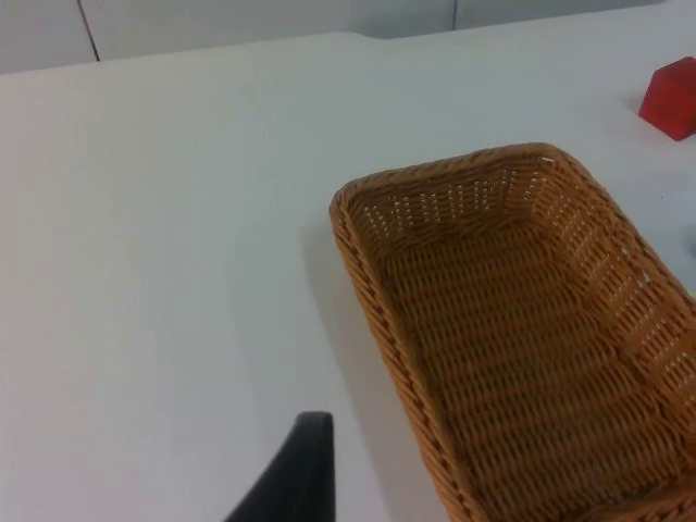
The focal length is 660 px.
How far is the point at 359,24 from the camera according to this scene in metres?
0.753

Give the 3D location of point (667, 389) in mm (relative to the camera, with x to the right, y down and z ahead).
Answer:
(203, 75, 434)

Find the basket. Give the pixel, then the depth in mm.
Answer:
(451, 165), 509 mm

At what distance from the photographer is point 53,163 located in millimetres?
604

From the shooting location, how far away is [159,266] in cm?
52.3

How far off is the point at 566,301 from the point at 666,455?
0.407 feet

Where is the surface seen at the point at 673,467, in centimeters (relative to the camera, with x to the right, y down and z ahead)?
(19.5, 11.8, 40.9)

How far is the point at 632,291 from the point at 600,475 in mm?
125

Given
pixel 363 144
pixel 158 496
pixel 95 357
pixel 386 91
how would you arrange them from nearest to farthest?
pixel 158 496, pixel 95 357, pixel 363 144, pixel 386 91

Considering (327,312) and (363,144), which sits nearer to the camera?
(327,312)

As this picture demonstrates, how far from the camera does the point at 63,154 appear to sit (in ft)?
2.009

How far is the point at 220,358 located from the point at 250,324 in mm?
34

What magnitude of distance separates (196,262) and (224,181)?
97mm

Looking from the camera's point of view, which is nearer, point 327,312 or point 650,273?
point 650,273

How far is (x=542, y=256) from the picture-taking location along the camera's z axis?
518mm

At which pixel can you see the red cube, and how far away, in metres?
[671, 98], 0.611 metres

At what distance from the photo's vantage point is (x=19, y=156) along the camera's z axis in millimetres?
612

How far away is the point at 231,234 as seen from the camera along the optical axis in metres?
0.546

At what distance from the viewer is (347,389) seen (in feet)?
1.474
